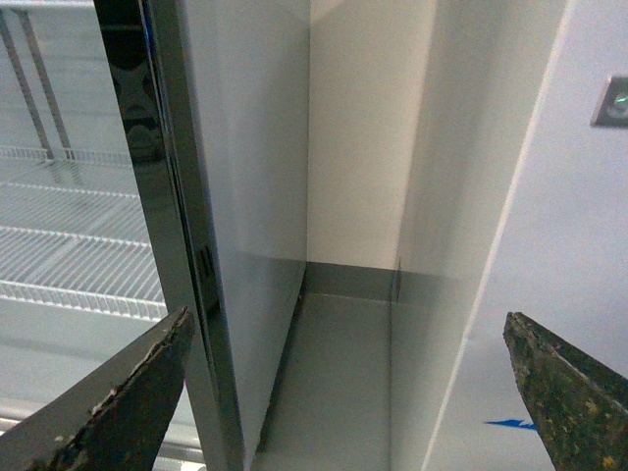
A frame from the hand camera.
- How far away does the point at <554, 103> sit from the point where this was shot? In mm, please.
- 203 mm
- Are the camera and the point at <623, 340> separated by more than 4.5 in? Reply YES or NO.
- YES
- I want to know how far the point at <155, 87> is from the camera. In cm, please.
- 24.9 cm
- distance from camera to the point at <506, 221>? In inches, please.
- 9.5 in
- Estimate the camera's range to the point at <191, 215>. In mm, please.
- 313 mm
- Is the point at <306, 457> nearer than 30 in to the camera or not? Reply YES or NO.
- YES
